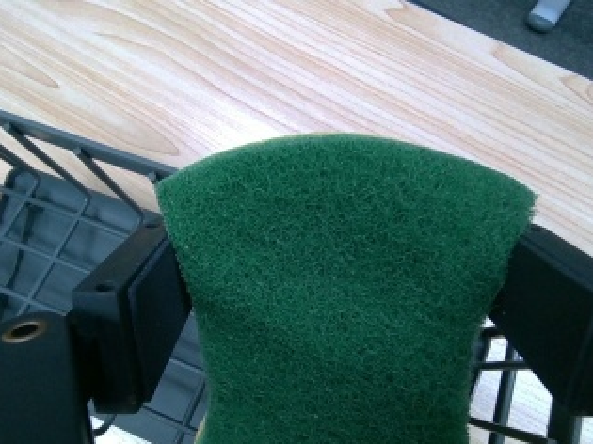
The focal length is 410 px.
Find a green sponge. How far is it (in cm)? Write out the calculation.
Pixel: (345, 234)
Edge pixels: (191, 293), (496, 293)
Apparent span = 496 - 191 = 305 px
Physical span ≈ 6.3 cm
Distance from the camera = focal length * physical span / apparent span = 410 * 6.3 / 305 = 8.5 cm
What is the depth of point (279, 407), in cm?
8.5
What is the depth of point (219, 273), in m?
0.08
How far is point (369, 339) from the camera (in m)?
0.08
